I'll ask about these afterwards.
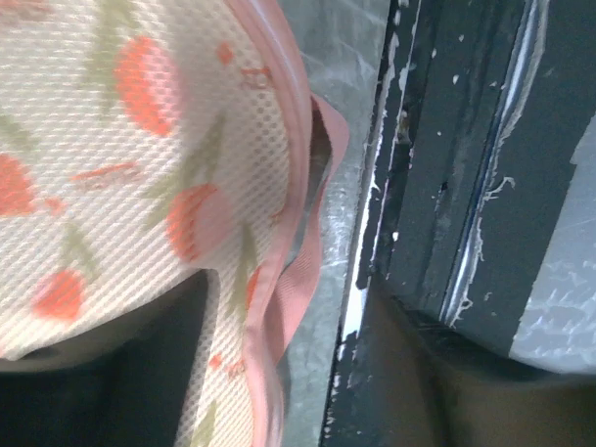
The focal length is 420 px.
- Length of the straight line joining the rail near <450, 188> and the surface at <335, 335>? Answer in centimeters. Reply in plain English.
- About 9.9 cm apart.
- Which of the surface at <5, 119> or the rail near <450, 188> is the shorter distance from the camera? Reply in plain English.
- The closer one is the surface at <5, 119>.
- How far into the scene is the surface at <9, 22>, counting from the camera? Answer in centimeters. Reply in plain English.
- Estimated at 12.2 cm.
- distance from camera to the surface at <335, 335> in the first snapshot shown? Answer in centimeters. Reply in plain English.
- Its depth is about 23.2 cm.
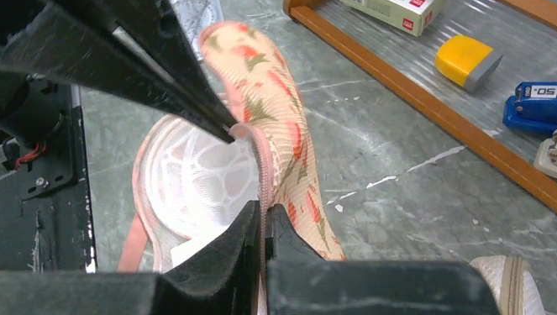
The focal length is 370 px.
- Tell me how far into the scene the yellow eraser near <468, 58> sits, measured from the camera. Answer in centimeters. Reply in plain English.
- The yellow eraser near <468, 58> sits about 35.7 cm away.
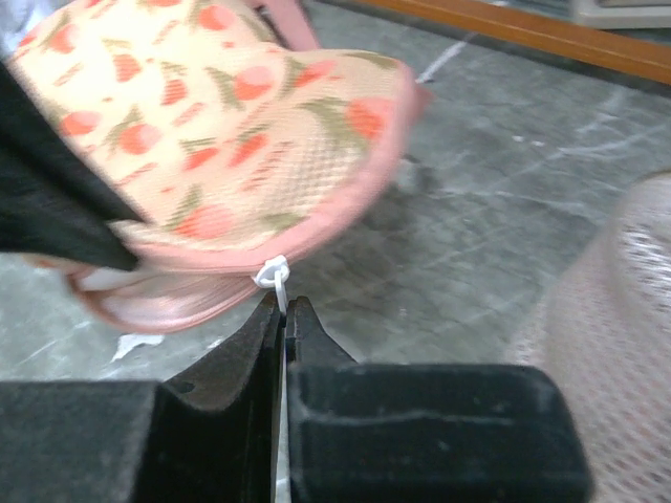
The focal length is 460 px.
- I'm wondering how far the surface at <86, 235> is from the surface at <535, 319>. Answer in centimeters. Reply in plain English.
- ~16.2 cm
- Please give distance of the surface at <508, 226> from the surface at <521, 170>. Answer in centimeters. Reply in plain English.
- Best guess: 3.5 cm.
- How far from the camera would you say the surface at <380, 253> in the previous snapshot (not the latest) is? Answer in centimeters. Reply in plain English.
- The surface at <380, 253> in the previous snapshot (not the latest) sits about 32.8 cm away.
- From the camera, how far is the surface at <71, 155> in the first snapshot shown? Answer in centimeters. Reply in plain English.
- It's roughly 13.9 cm from the lens.
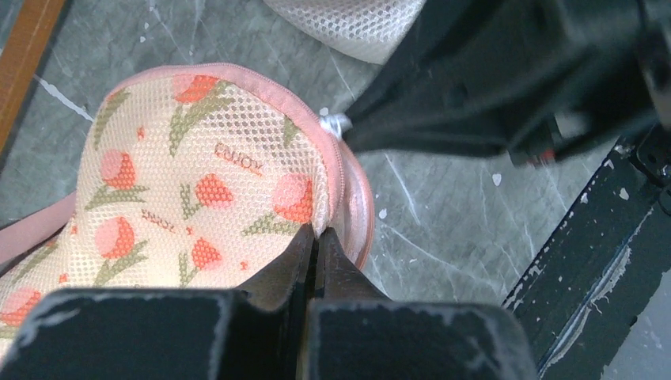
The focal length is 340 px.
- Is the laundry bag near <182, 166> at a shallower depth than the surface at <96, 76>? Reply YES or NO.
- YES
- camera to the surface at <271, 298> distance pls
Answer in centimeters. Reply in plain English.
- Roughly 7.2 cm.
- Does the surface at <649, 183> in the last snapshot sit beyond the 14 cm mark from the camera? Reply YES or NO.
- YES
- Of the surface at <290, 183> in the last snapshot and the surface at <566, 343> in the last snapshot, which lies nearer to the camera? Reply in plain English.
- Should be the surface at <290, 183> in the last snapshot.
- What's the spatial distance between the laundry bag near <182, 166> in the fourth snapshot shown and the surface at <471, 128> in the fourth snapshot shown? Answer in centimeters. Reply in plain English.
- Straight line: 12.6 cm.
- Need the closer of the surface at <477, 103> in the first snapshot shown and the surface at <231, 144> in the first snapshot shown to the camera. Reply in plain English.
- The surface at <231, 144> in the first snapshot shown is closest.
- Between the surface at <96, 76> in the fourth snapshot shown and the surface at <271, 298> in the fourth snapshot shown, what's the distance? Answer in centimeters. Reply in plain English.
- Estimated: 26.1 cm.
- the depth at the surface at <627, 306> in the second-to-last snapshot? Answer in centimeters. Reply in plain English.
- Close to 12.4 cm.
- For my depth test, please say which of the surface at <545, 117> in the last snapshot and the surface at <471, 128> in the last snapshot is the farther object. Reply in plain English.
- The surface at <471, 128> in the last snapshot.
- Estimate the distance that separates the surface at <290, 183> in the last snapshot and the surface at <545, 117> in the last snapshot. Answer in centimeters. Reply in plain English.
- Best guess: 9.6 cm.
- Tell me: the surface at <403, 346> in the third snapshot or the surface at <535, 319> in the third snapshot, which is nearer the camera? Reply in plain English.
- The surface at <535, 319> in the third snapshot is closest.
